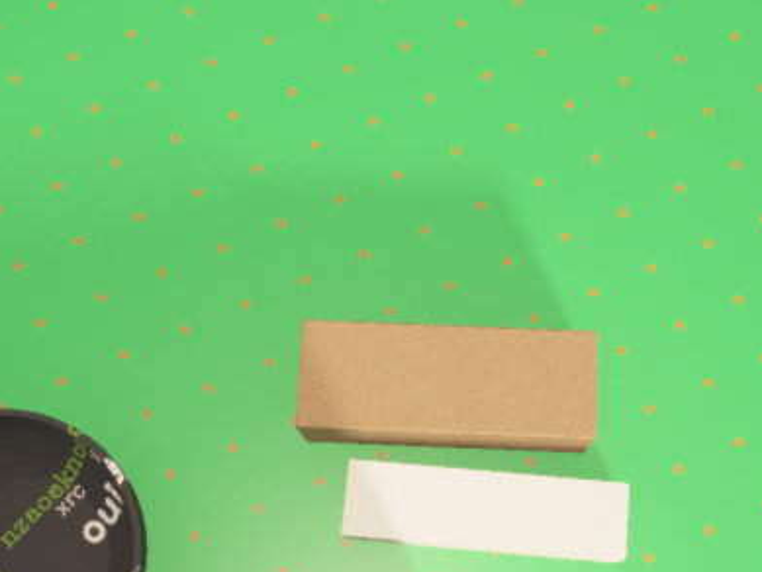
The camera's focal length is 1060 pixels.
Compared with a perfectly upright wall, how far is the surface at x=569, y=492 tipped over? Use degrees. approximately 90 deg
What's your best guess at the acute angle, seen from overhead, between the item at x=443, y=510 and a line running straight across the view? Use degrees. approximately 6 deg
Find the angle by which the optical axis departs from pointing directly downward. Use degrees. approximately 17 deg
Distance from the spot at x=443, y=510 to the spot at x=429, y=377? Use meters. approximately 0.049 m
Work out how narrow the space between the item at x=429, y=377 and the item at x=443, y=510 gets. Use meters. approximately 0.009 m
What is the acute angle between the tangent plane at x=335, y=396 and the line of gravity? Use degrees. approximately 90 deg
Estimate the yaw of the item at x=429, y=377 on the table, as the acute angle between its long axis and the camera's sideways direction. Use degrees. approximately 3 deg
